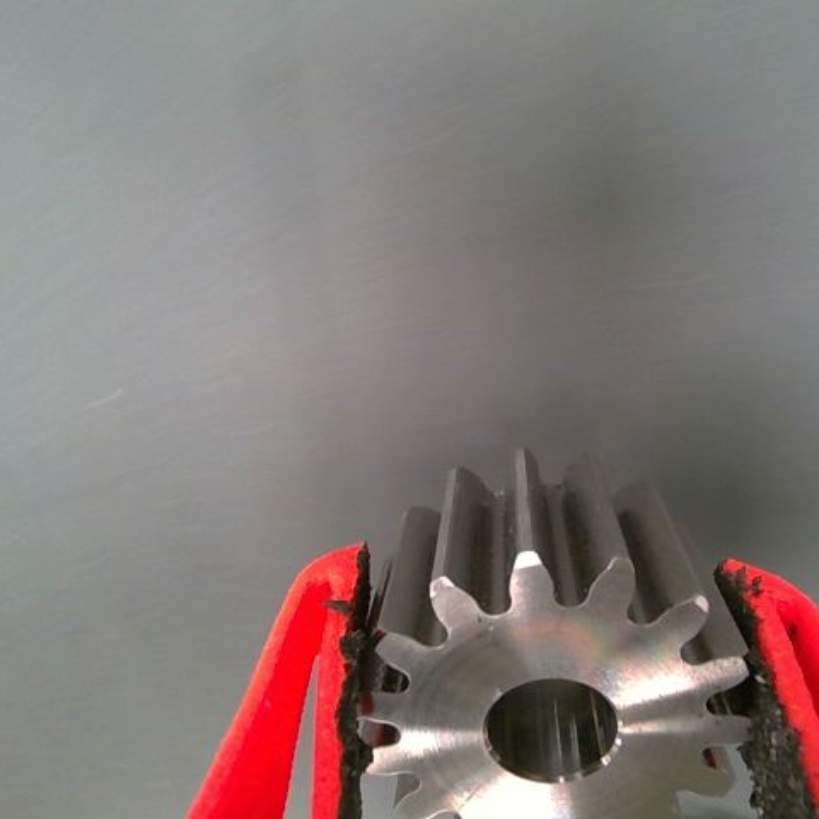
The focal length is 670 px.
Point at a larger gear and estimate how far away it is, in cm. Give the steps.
Position in the image: (551, 681)
Opposite edges: (383, 634), (737, 634)
Size in pixels = 737 − 383 = 354 px
True size ≈ 4.1 cm
Depth = focal length × true size / size in pixels = 670 × 4.1 / 354 = 7.8 cm
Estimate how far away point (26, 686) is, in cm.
18.5
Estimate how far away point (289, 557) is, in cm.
16.2
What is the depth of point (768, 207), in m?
0.127
